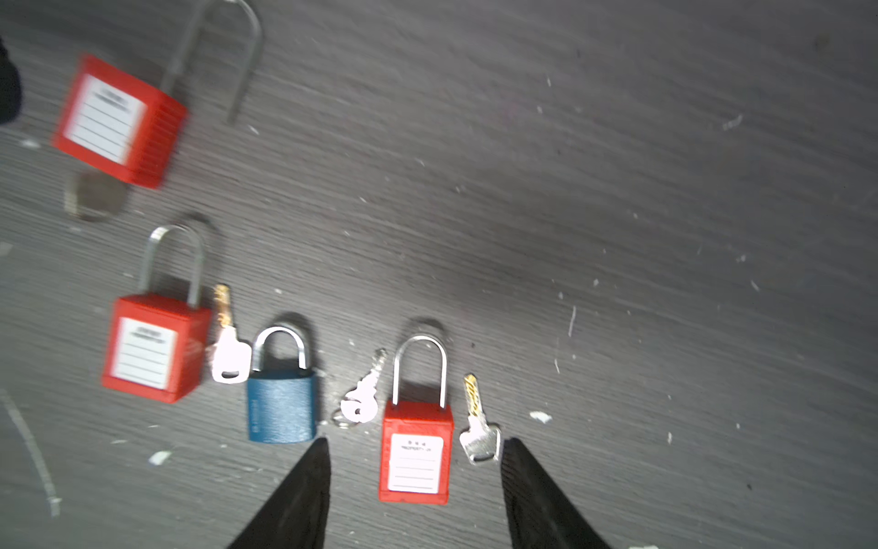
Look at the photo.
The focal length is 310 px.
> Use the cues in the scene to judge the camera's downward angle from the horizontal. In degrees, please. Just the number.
83
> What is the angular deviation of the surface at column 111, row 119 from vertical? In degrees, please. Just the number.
88
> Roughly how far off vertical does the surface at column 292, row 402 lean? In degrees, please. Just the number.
84
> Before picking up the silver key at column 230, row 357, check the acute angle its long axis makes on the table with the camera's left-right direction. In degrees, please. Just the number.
87
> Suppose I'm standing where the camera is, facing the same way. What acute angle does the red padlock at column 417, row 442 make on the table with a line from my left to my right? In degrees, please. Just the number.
86
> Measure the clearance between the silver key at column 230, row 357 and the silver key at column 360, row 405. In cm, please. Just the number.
5.6
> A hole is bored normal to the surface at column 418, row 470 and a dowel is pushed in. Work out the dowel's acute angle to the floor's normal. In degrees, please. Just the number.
0
